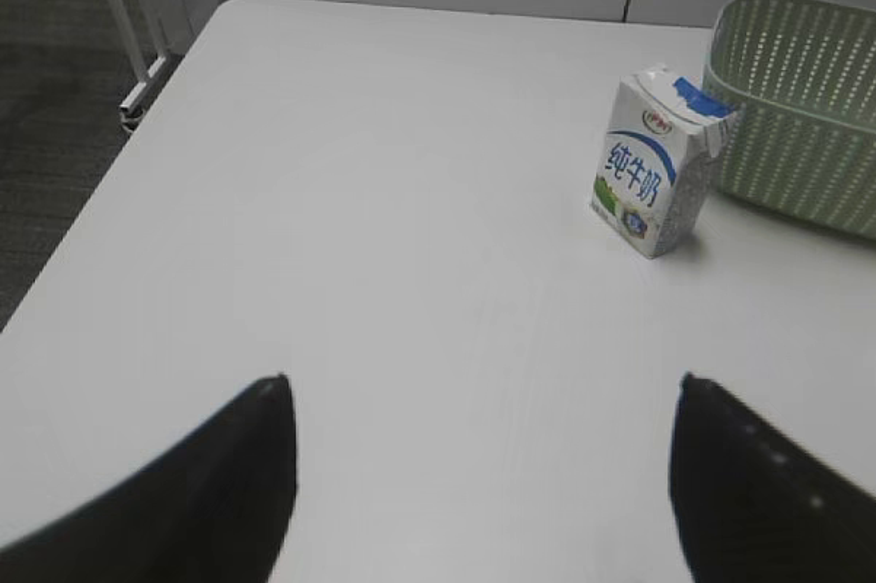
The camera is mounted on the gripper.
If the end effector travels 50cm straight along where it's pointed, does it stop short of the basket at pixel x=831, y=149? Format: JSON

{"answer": false}

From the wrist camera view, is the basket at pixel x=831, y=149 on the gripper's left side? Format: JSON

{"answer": false}

